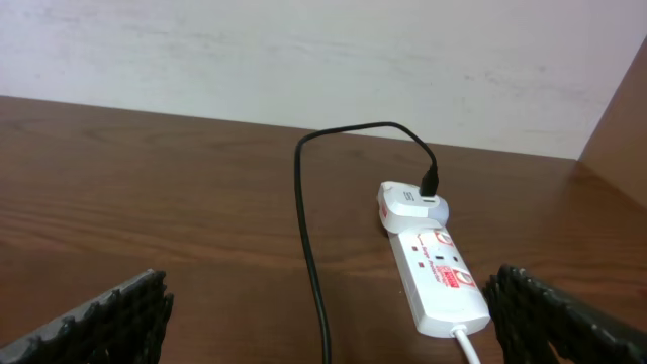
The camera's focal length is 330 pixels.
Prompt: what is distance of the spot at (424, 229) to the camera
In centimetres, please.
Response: 34.2cm

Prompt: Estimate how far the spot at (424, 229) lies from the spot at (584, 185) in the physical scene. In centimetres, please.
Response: 40.0cm

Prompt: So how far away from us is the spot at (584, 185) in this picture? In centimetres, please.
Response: 55.0cm

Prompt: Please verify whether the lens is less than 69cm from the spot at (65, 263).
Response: yes

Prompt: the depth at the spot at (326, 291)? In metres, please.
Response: 0.299m

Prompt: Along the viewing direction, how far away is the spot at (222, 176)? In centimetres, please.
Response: 44.2cm

